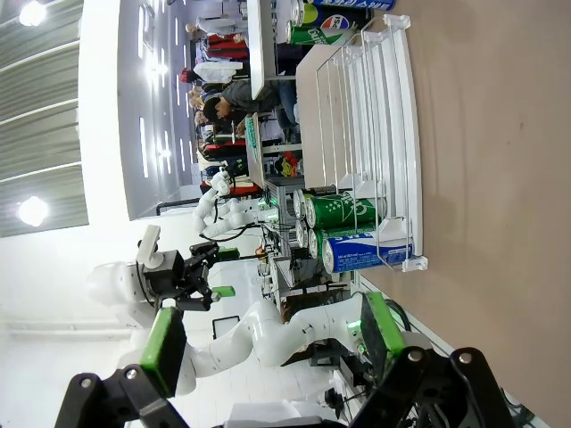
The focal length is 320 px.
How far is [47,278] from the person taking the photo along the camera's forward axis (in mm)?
4183

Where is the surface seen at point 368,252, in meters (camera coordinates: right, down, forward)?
(0.117, 0.041, 0.451)

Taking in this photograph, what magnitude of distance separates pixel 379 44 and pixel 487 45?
0.24 m

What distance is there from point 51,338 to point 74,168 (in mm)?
2904

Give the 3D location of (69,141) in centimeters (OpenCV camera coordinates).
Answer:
(-341.2, -129.2, 411.7)

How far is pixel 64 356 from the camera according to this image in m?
3.81

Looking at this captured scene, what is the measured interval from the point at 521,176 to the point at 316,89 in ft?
2.28

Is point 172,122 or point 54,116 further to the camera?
point 172,122

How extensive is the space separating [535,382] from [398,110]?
0.42 metres

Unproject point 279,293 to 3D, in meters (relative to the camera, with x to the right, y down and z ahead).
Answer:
(-0.070, 0.627, 2.850)

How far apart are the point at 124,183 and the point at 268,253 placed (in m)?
2.57

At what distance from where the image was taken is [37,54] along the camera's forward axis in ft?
12.10

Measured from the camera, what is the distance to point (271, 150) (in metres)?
2.56

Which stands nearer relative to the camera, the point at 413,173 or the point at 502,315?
the point at 502,315

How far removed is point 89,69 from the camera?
3.85 m

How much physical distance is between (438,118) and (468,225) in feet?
0.47

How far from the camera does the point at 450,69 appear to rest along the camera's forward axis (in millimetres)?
330

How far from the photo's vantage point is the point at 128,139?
176.83 inches

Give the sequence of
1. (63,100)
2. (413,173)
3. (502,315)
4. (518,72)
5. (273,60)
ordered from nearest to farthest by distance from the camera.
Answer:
(518,72) < (502,315) < (413,173) < (273,60) < (63,100)

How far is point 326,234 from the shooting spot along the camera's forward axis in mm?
522

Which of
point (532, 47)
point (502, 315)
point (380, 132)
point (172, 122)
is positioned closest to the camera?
point (532, 47)

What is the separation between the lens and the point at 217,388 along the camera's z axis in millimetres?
3322

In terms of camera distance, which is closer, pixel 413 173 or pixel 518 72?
pixel 518 72
